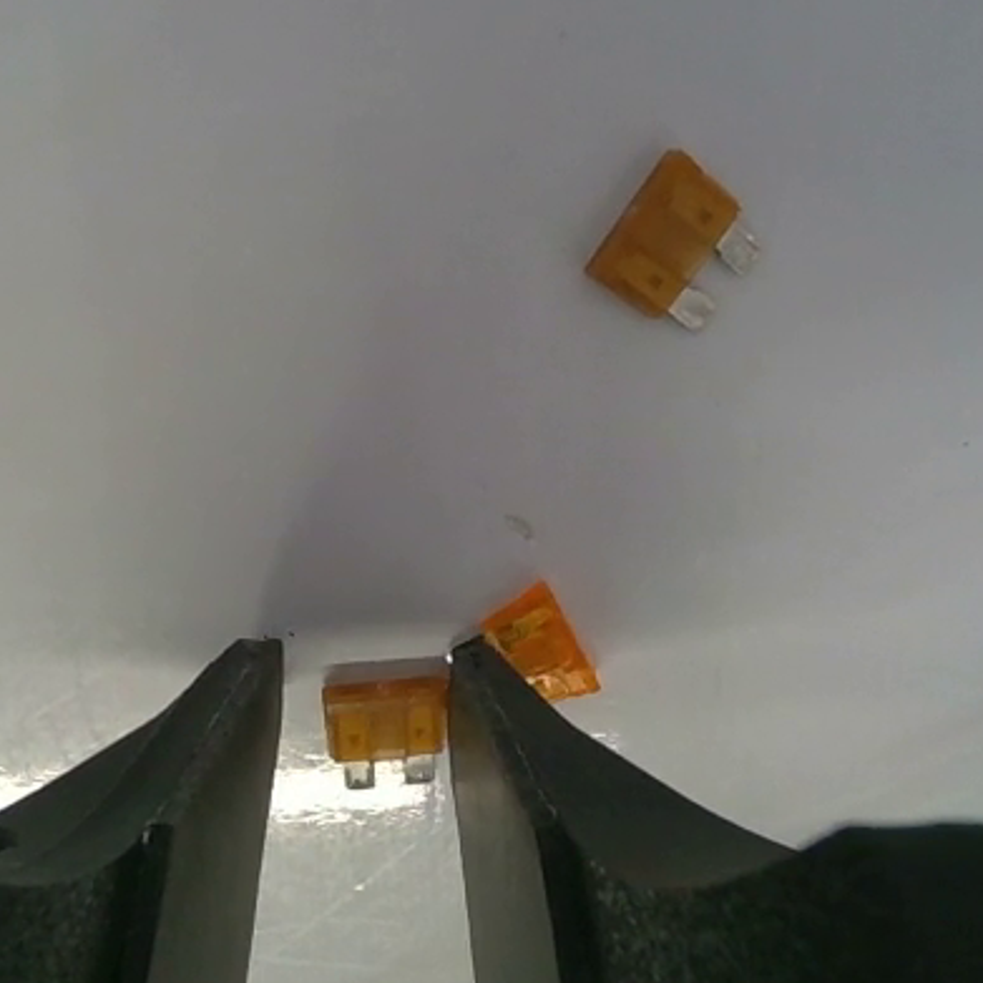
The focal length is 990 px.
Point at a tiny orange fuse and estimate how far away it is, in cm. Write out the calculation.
Pixel: (680, 222)
Edge pixels: (639, 307), (723, 188)
Size in the image = √((723 - 639)² + (307 - 188)²) = 146 px
Real size ≈ 1.8 cm
Distance = focal length · real size / size in the image = 990 · 1.8 / 146 = 12.2 cm
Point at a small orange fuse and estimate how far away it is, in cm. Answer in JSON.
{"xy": [383, 712], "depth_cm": 15.0}
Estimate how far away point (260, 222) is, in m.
0.129
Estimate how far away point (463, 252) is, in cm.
13.2
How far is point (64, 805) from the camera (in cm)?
8.3
